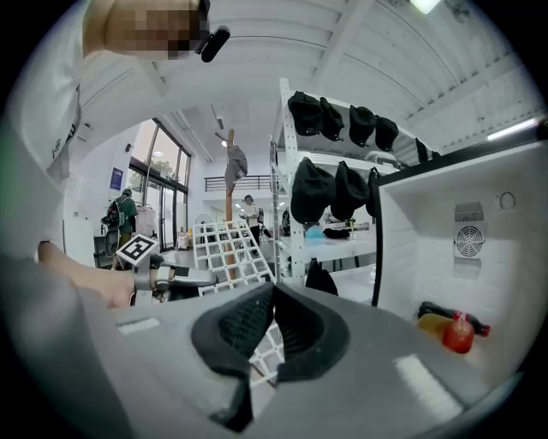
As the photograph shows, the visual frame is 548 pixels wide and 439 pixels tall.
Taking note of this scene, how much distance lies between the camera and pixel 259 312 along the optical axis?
8.4 centimetres

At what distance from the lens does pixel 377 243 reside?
278 mm

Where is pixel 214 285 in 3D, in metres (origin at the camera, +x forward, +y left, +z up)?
(0.213, 0.113, -0.127)

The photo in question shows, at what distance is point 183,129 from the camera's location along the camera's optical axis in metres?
3.789

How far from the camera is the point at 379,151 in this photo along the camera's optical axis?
0.796m

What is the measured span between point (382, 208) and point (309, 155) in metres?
0.384

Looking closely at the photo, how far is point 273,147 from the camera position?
1090 millimetres

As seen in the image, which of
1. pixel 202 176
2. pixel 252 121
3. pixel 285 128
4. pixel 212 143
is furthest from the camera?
pixel 202 176

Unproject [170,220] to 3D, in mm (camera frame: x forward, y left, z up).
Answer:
(4795, 4589, -123)

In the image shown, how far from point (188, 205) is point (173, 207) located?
937mm

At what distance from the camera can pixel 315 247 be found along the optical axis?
0.591m

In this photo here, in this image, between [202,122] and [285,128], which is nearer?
[285,128]

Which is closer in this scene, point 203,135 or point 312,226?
point 312,226

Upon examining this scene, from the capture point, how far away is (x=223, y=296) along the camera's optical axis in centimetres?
7.5

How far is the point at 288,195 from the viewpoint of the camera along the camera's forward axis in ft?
1.671

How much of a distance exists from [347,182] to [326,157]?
0.171 meters

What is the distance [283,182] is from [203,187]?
650.7 centimetres
